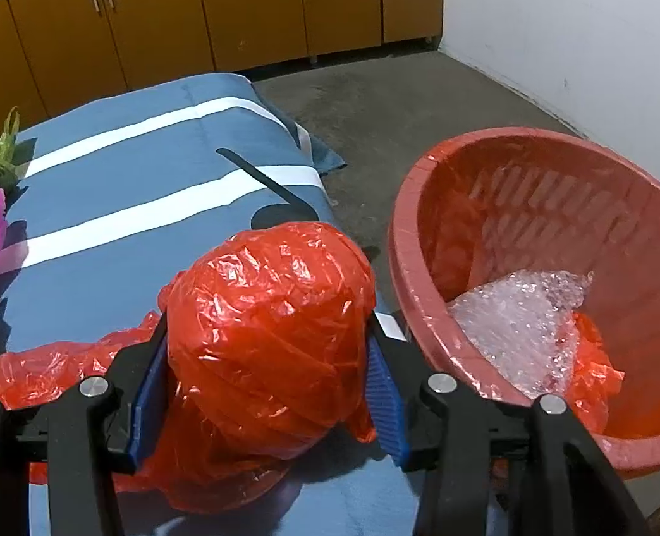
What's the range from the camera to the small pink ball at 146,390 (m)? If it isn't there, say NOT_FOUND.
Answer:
NOT_FOUND
